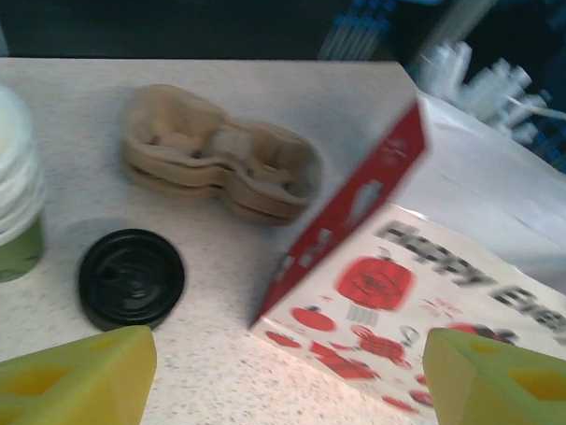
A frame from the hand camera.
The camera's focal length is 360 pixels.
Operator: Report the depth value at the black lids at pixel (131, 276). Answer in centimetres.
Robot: 32.9
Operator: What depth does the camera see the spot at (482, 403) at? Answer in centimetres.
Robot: 6.6
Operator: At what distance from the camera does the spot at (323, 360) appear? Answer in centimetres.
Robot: 36.2
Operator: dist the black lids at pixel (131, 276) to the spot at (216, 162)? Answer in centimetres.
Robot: 13.4
